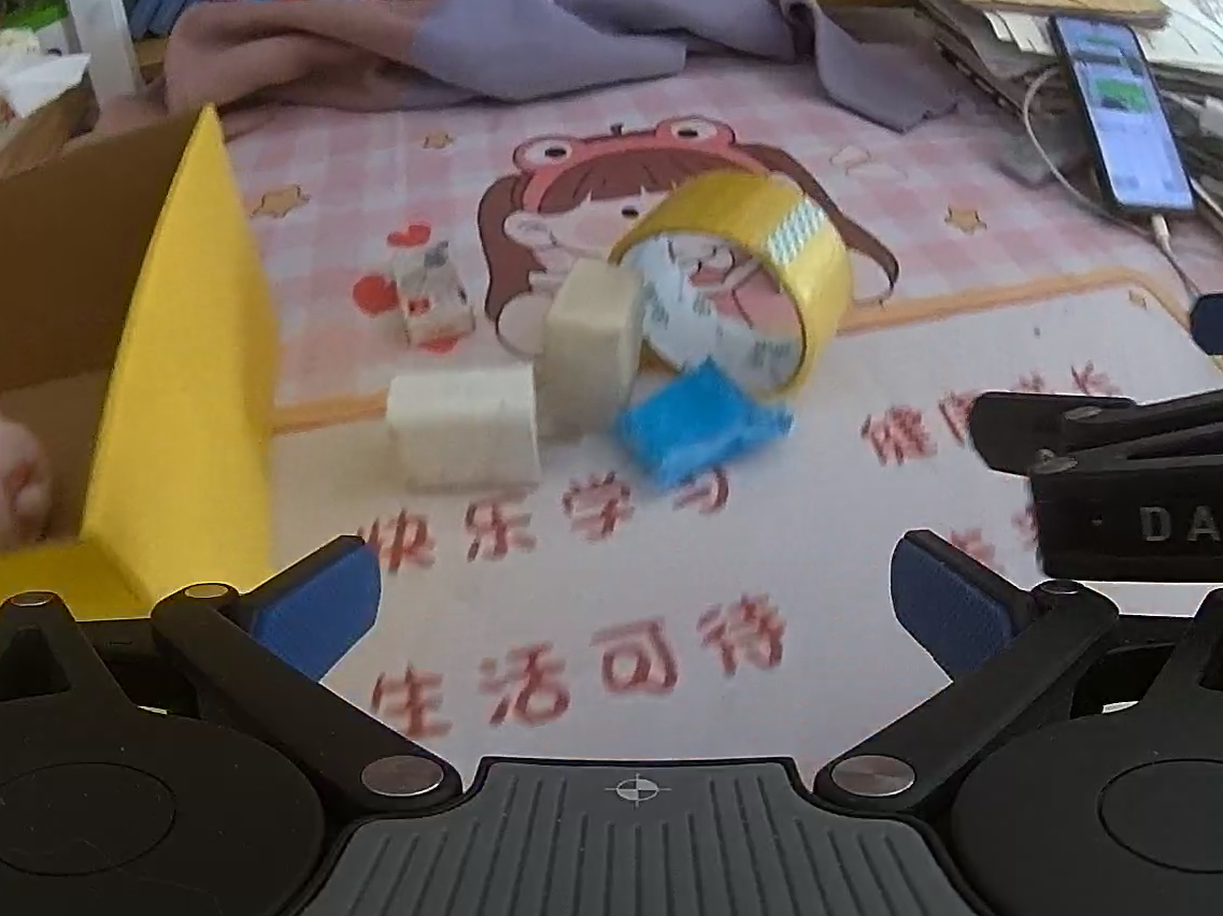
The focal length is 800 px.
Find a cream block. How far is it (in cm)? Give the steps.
Position in the image: (587, 344)
Endpoints: (588, 260), (588, 432)
Apparent span = 432 − 260 = 172 px
Physical span ≈ 6.6 cm
Depth = focal length × physical span / apparent span = 800 × 6.6 / 172 = 30.7 cm
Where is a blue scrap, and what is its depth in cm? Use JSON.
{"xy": [698, 428], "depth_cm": 29.5}
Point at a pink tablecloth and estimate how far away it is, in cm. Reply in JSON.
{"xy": [1012, 251], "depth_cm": 41.5}
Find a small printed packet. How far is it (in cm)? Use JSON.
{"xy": [436, 297], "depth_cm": 35.3}
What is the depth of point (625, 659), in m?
0.24
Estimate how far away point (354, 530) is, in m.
0.28
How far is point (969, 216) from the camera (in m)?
0.44
